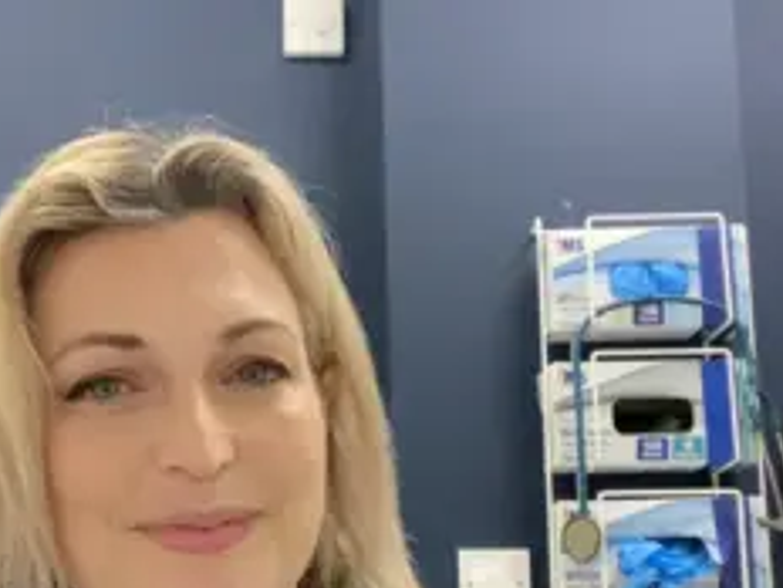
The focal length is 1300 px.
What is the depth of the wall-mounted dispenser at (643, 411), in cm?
196.1
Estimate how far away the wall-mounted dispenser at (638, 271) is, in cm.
199.0
